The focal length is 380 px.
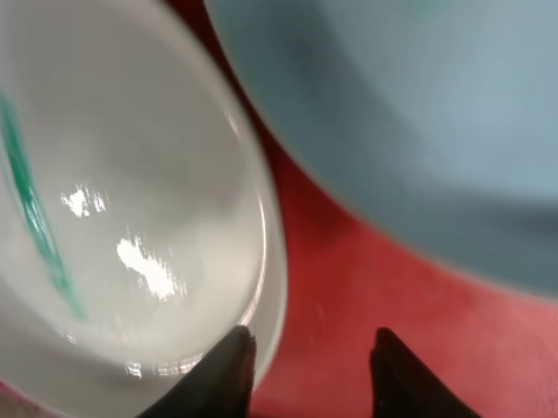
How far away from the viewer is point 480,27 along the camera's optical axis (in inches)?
3.39

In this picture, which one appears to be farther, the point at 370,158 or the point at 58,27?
the point at 58,27

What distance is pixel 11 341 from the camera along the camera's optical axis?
0.188 m

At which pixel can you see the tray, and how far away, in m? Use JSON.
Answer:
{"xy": [407, 303], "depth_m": 0.122}

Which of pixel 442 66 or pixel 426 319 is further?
pixel 426 319

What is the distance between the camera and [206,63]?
0.116 metres

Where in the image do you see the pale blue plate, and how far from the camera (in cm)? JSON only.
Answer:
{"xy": [465, 105], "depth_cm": 9.2}

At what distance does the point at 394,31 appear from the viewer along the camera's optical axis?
0.303 feet

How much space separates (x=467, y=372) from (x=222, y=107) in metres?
0.119

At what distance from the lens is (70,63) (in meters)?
0.132

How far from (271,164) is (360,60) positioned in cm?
4.2

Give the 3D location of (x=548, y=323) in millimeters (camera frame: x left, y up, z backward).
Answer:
(-82, -35, -108)

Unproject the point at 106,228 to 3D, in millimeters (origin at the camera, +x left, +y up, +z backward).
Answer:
(67, -7, -153)

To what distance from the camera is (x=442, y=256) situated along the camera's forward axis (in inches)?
3.42

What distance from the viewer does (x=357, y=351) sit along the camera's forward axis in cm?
13.5

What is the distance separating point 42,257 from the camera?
6.77 inches

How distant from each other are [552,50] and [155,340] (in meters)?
0.172

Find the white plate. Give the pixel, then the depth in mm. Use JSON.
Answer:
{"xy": [92, 209], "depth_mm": 152}

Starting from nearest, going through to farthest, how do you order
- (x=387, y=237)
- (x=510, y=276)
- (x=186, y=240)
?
1. (x=510, y=276)
2. (x=387, y=237)
3. (x=186, y=240)

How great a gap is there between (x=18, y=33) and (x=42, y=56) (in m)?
0.011
